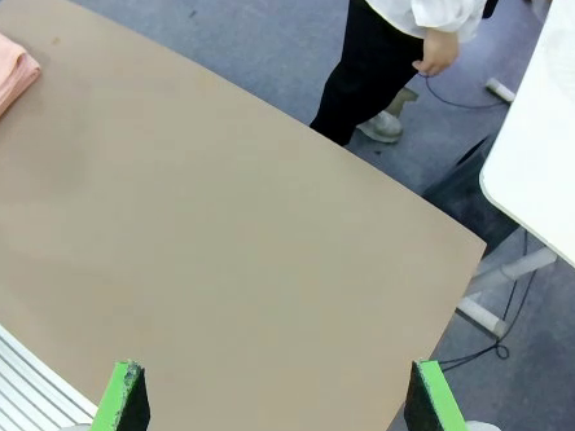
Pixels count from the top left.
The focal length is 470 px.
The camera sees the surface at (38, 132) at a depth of 80 cm.
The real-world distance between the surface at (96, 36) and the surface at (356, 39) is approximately 58 cm.
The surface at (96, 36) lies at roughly 87 cm from the camera.
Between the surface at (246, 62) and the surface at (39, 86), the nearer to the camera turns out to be the surface at (39, 86).
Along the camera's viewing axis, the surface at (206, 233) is 76 cm out.
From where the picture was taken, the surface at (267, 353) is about 71 cm away.
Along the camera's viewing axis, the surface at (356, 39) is 104 cm out.
